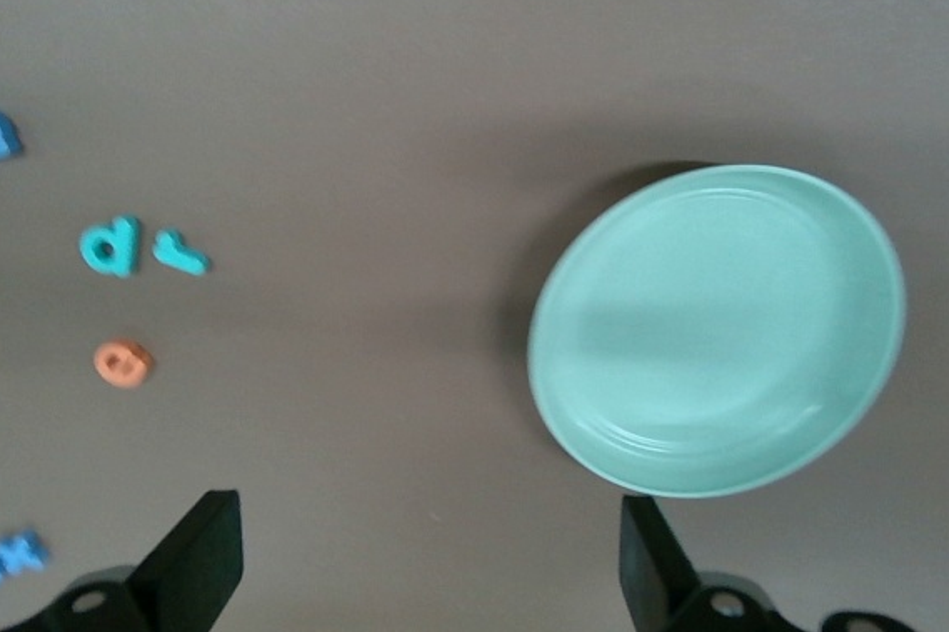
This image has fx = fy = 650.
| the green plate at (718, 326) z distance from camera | 36.0 centimeters |
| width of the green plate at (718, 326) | 19.9 centimeters |
